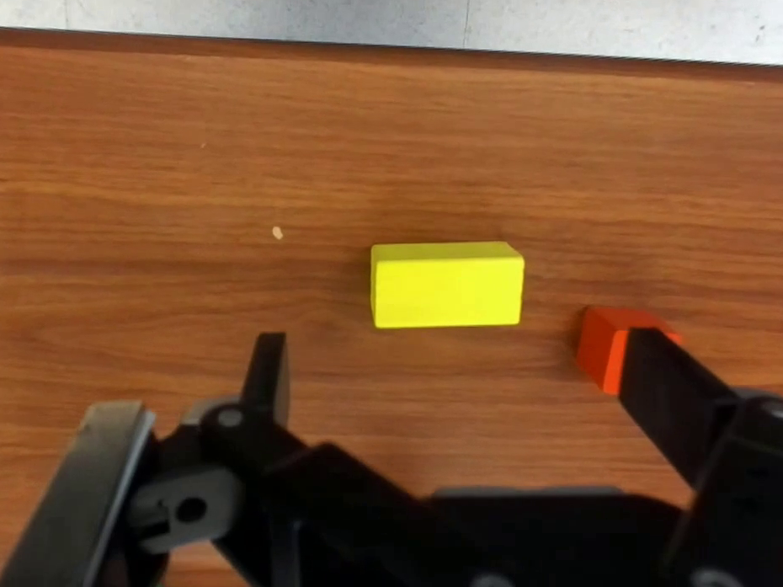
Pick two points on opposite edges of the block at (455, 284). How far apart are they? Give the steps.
Real span ~ 6.2 cm
Endpoints: (370, 287), (523, 283)
Span in the image = sqrt((523 - 370)**2 + (287 - 283)**2) = 153 px
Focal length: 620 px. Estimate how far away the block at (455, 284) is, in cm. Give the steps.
Distance from the camera = focal length * real span / span in the image = 620 * 6.2 / 153 = 25.1 cm
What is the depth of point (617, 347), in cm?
25.9
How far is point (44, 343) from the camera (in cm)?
28.4
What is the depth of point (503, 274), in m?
0.250
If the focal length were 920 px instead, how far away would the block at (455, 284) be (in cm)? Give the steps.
Distance from the camera = focal length * real span / span in the image = 920 * 6.2 / 153 = 37.3 cm
